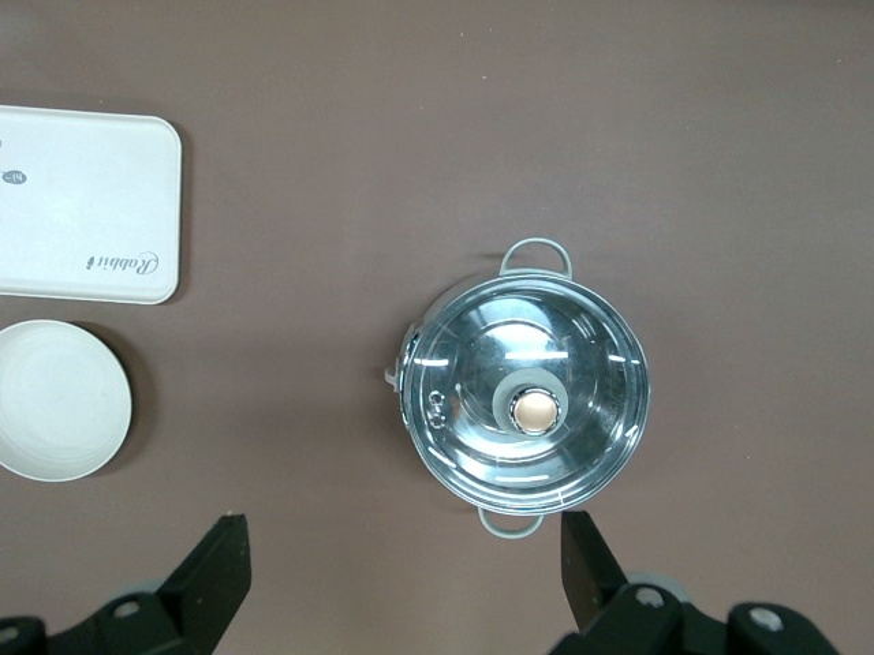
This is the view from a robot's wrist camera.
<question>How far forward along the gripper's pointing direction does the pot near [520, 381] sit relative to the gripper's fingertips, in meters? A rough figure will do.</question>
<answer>Roughly 0.32 meters ahead of the tips.</answer>
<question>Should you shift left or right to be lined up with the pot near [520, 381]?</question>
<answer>Right, judging by the image.</answer>
